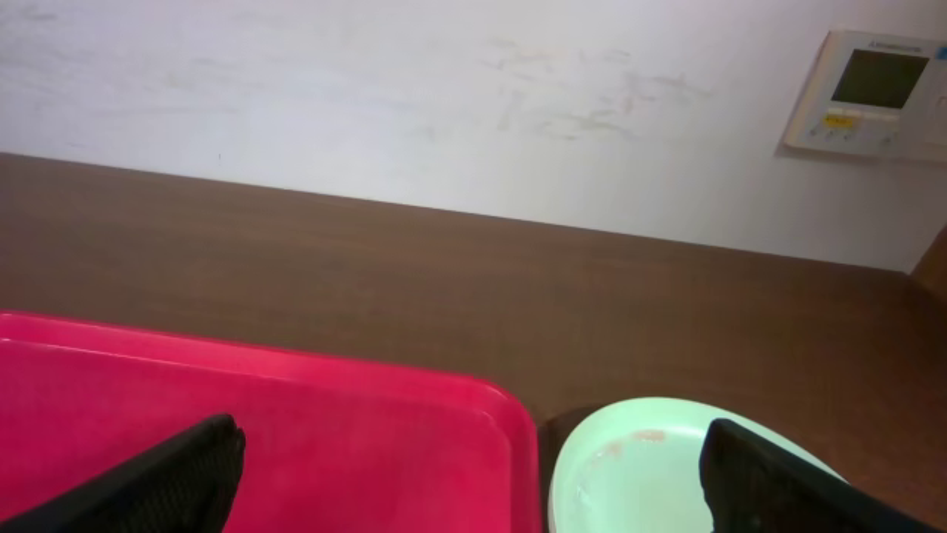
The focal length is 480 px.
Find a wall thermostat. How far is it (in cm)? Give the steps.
Position in the image: (873, 96)
Endpoints: (865, 154), (878, 35)
Span in the image = √((878 − 865)² + (154 − 35)²) = 120 px
Physical span ≈ 12.5 cm
Depth = focal length × physical span ÷ span in the image = 480 × 12.5 ÷ 120 = 50.0 cm
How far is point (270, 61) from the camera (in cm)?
54.8
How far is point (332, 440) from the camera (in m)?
0.292
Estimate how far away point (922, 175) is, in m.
0.562
